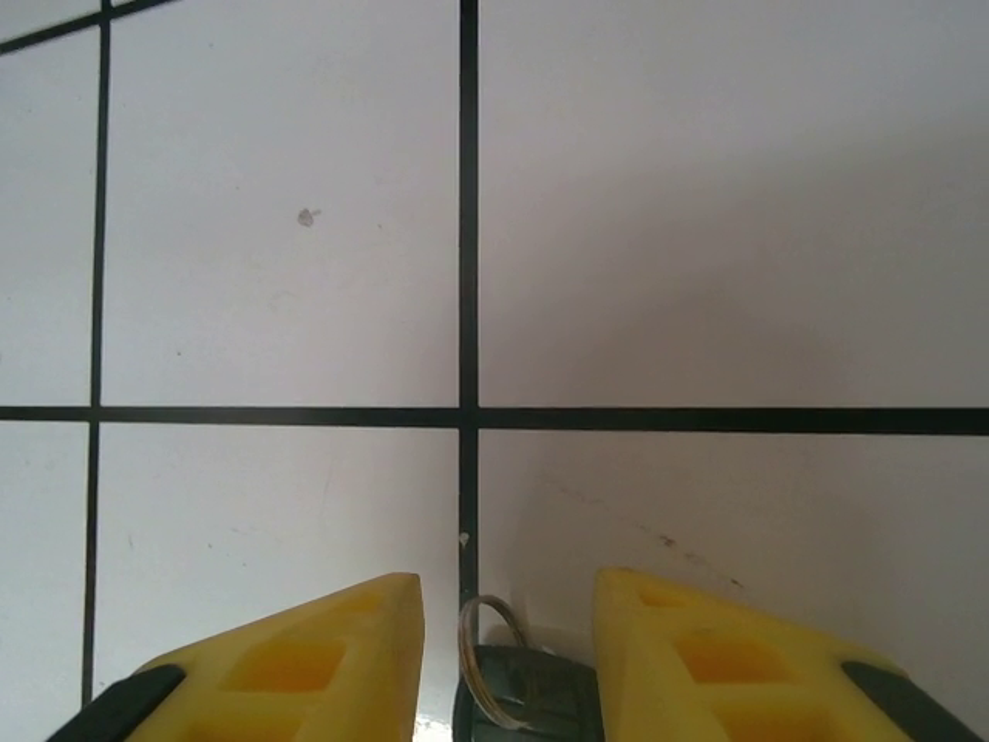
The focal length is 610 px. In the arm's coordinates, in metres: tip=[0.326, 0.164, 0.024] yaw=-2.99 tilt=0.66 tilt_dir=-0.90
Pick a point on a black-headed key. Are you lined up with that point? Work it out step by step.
Black-headed key: pixel (526, 704)
Where the gripper would land, going straight down: (537, 581)
Error right in the image ≈ -0.002 m
Error up in the image ≈ -0.021 m
Image right, in the arm's axes = (cos(yaw), sin(yaw)) = (cos(-2.99), sin(-2.99)) = (-0.989, -0.151)
Image up, in the arm's axes = (-sin(yaw), cos(yaw)) = (0.151, -0.989)
Move = error right × image right + error up × image up = -0.002 × (-0.989, -0.151) + (-0.021) × (0.151, -0.989) = (-0.001, 0.021) m
New position = tip + move = (0.326, 0.164) + (-0.001, 0.021) = (0.325, 0.185) m
Length of the move = √((-0.001)² + 0.021²) = 0.021 m
Lined up (within 0.02 m)? 0.021 ≥ 0.02, so no
